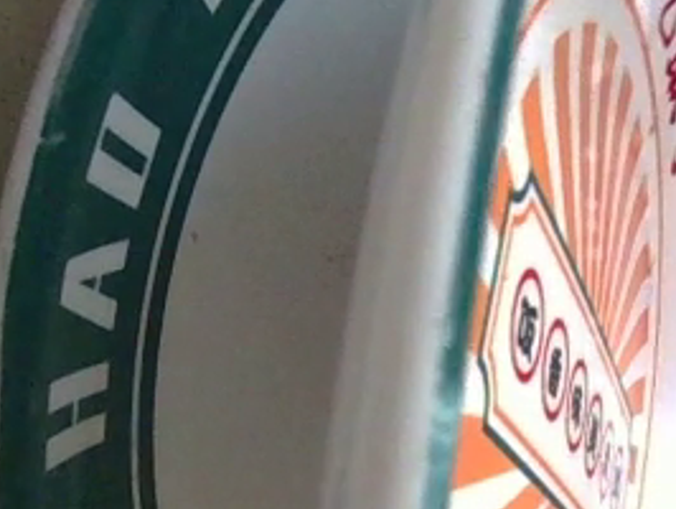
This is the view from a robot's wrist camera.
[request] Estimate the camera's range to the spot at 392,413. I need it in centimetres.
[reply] roughly 6.1cm
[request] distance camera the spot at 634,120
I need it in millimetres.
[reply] roughly 139mm
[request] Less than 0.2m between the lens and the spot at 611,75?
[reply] yes
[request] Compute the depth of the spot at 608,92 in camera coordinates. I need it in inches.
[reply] roughly 5.1in
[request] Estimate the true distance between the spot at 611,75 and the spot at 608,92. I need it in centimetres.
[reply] roughly 0.2cm
